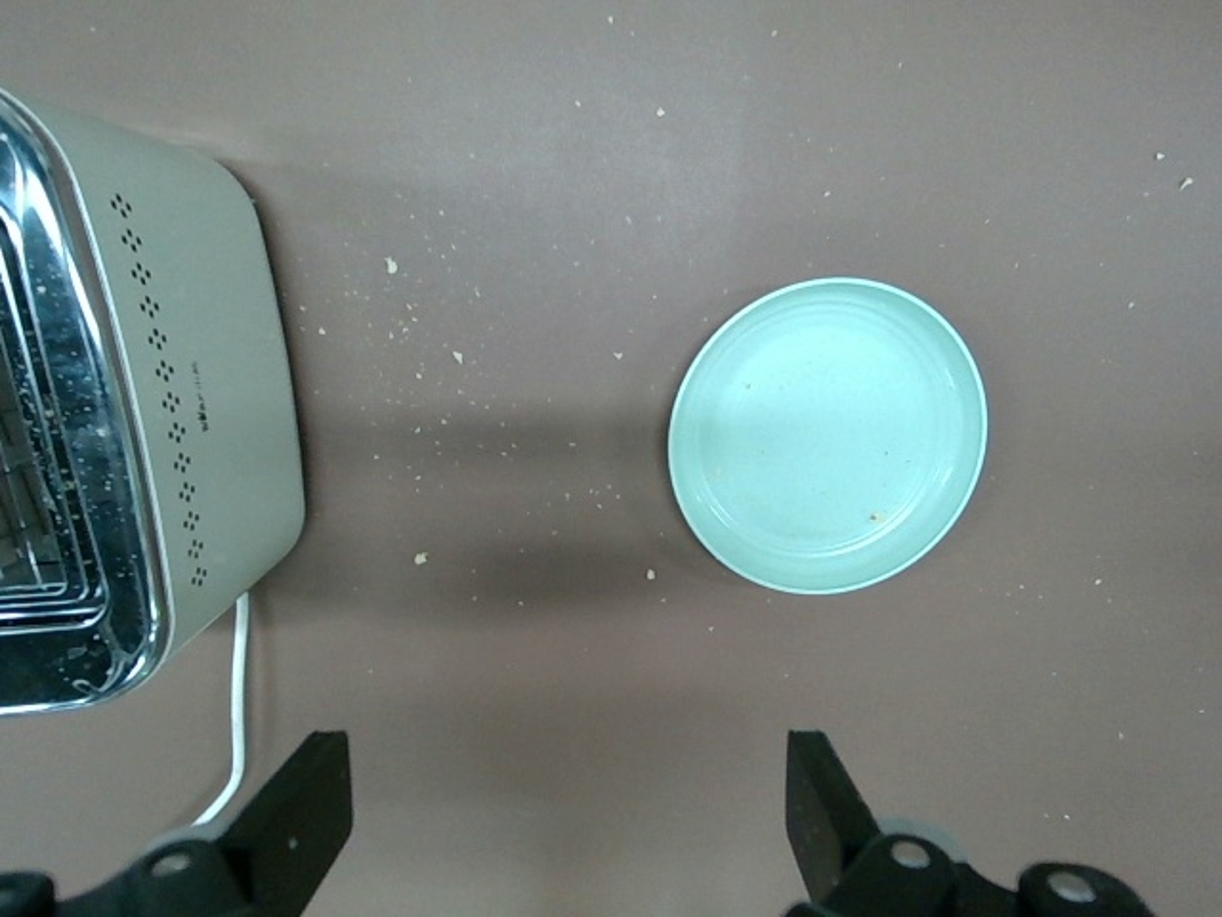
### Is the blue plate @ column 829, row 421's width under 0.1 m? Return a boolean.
False

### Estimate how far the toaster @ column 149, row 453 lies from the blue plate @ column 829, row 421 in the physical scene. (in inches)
14.5 in.

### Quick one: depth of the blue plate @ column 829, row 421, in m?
0.471 m.

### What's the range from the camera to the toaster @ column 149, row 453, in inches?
11.5 in.

